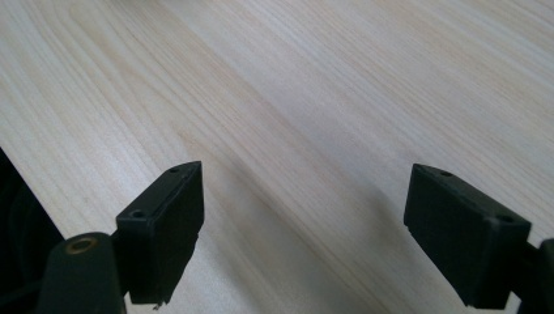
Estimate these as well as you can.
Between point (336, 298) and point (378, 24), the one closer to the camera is point (336, 298).
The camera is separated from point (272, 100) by 13 cm.
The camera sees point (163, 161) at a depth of 13 cm.
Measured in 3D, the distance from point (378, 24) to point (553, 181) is 10 cm.
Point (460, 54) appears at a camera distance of 13 cm.
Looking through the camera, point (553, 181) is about 12 cm away.
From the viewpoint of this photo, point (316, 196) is 12 cm away.
